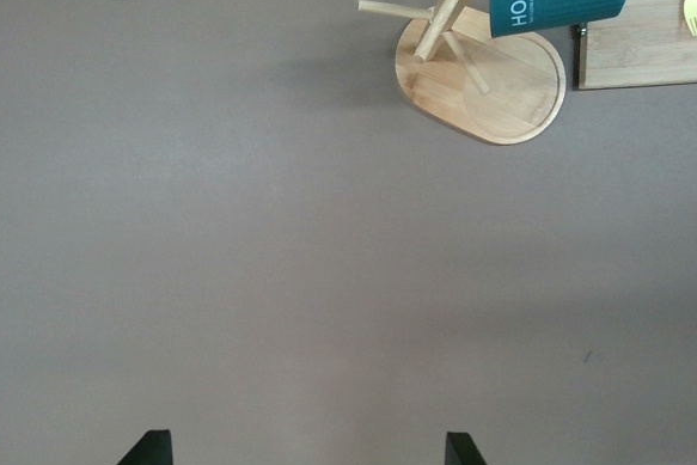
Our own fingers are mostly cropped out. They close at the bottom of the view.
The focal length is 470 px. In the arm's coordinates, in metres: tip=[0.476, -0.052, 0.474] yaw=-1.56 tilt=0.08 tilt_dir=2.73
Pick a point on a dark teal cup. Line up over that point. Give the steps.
Dark teal cup: pixel (515, 11)
Spot straight below the gripper: (341, 275)
Error right in the image ≈ 0.148 m
Error up in the image ≈ 0.238 m
Image right, in the arm's axes = (cos(yaw), sin(yaw)) = (cos(-1.56), sin(-1.56)) = (0.011, -1.000)
Image up, in the arm's axes = (-sin(yaw), cos(yaw)) = (1.000, 0.011)
Move = error right × image right + error up × image up = 0.148 × (0.011, -1.000) + 0.238 × (1.000, 0.011) = (0.240, -0.145) m
Target = tip + move = (0.476, -0.052) + (0.240, -0.145) = (0.716, -0.197) m
Distance to move = √(0.240² + (-0.145)²) = 0.280 m
Lined up before the move (within 0.02 m)? 0.280 ≥ 0.02, so no
